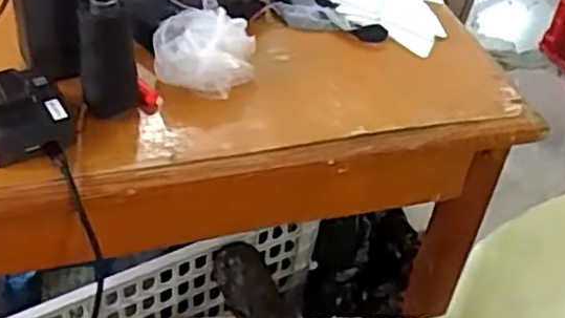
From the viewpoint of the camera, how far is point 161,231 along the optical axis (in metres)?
0.667

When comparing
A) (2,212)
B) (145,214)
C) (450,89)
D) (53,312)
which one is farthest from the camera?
(53,312)

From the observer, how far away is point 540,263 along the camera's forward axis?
1191 mm

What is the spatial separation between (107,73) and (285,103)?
0.164 m

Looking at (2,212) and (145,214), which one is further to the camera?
(145,214)

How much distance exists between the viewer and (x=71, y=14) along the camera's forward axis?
628 millimetres

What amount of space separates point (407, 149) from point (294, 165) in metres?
0.111

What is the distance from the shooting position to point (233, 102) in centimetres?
66.8

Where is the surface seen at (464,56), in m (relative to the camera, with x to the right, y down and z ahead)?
(0.195, -0.110, 0.760)

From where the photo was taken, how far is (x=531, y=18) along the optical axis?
80.02 inches

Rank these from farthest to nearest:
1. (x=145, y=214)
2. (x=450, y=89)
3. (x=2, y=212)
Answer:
(x=450, y=89), (x=145, y=214), (x=2, y=212)

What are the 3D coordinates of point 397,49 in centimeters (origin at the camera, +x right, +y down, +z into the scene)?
(12.3, -11.7, 76.2)

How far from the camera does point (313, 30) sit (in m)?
0.775

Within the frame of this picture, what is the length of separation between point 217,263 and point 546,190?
2.386 feet

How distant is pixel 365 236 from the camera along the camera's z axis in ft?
3.743

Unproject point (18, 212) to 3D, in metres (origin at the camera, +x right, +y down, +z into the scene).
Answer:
(-0.212, 0.043, 0.577)

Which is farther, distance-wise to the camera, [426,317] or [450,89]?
[426,317]

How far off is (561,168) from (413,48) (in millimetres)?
708

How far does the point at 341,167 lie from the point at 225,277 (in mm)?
342

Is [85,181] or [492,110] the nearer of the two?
[85,181]

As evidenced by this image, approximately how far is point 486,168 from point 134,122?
1.213 ft

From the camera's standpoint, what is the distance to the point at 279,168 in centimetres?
63.5

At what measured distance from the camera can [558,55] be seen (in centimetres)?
173.1
